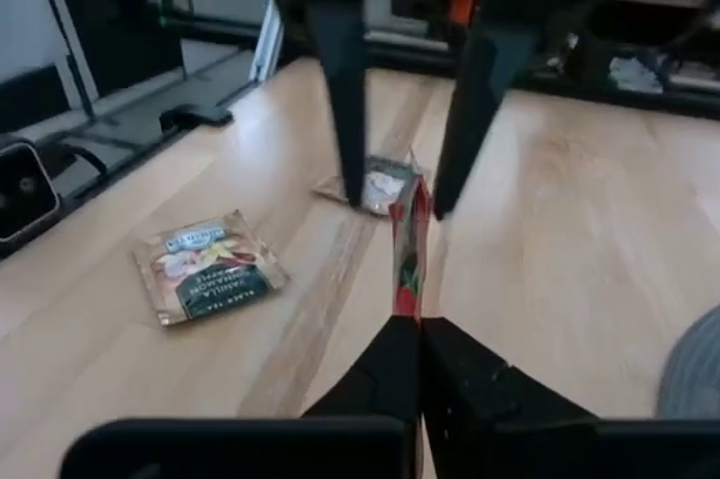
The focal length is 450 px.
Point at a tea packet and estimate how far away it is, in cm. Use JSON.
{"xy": [209, 267], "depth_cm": 23.8}
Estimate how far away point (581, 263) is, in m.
0.274
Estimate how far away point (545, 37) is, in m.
0.129
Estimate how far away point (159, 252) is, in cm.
24.7
